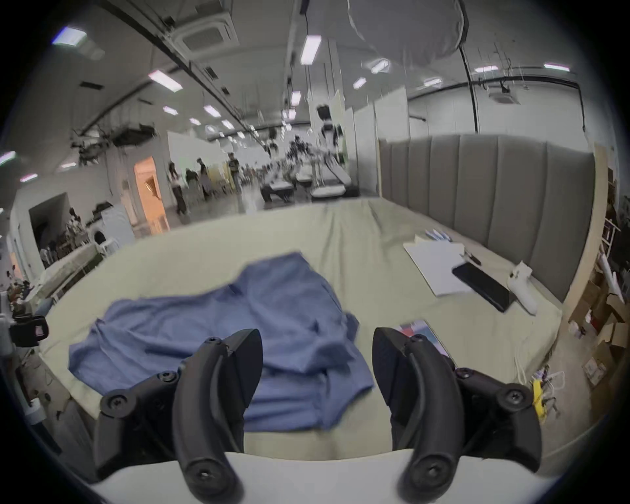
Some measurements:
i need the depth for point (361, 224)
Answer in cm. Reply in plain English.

69.1 cm.

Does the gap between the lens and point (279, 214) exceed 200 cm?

Nope

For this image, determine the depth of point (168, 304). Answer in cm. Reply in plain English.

32.9 cm from the camera.

